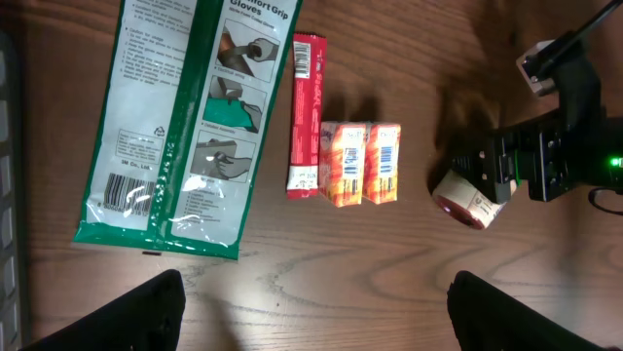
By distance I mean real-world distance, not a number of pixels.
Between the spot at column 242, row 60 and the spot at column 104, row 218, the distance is 7.0 in.
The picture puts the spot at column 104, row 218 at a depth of 10.4 in.
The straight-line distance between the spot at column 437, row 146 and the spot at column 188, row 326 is 13.2 in.
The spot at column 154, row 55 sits 9.9 in from the camera.
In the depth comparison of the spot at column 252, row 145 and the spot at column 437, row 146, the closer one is the spot at column 252, row 145.
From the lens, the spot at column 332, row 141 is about 11.0 in away.
